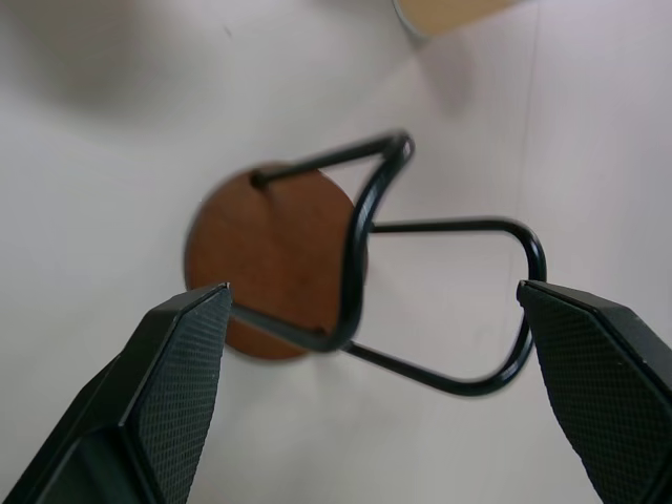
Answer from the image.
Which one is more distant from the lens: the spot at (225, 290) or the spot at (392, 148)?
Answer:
The spot at (392, 148).
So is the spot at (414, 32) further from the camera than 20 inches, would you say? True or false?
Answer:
False
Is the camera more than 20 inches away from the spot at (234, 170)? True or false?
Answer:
False
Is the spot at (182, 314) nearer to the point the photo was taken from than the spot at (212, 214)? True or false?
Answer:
True
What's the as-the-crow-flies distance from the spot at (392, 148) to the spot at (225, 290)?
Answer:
Looks like 2.7 inches.
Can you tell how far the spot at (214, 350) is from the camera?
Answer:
Estimated at 3.6 inches.
